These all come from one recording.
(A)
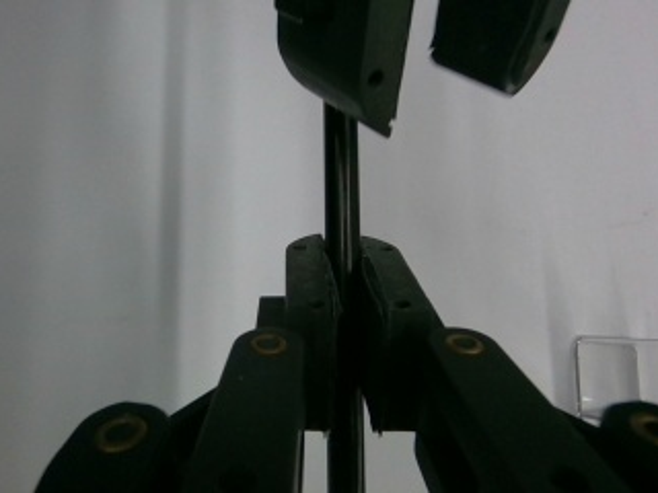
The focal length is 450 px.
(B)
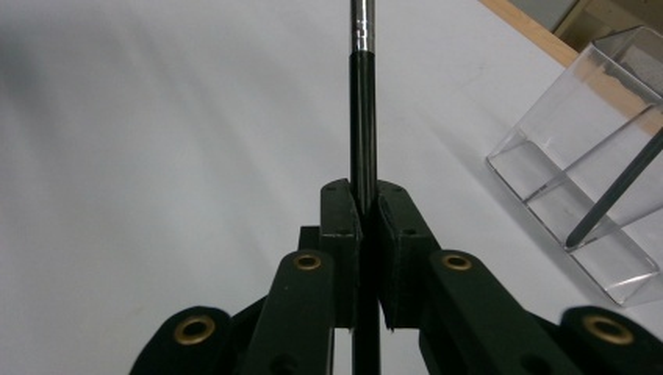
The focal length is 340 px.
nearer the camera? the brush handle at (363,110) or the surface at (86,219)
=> The brush handle at (363,110)
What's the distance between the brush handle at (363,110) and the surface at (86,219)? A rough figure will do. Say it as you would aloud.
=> Seventeen centimetres
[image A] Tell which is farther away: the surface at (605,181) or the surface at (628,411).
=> The surface at (605,181)
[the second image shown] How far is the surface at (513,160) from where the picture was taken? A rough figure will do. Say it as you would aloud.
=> Twenty-three centimetres
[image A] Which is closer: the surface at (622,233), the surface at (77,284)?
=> The surface at (77,284)
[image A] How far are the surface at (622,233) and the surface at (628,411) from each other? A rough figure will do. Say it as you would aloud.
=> Twenty-nine centimetres
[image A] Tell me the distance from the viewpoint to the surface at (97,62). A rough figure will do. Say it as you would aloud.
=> Sixteen centimetres
